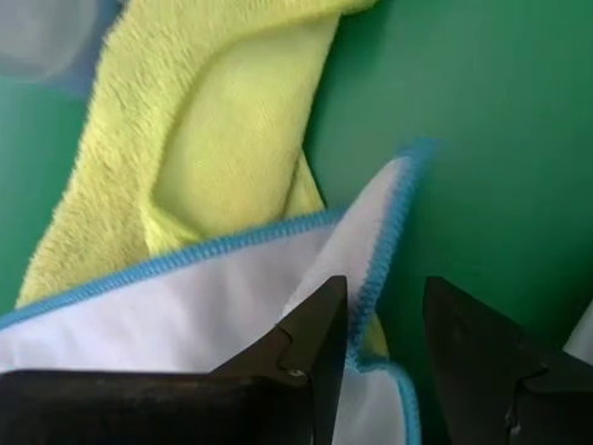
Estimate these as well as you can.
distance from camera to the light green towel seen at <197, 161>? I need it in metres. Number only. 0.146
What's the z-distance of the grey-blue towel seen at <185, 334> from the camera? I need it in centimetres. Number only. 14.4
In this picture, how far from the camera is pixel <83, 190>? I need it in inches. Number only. 6.5
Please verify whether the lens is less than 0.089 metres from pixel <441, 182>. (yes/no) No.
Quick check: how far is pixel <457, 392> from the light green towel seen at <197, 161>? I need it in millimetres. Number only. 112
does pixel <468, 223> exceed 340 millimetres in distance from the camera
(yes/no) No.
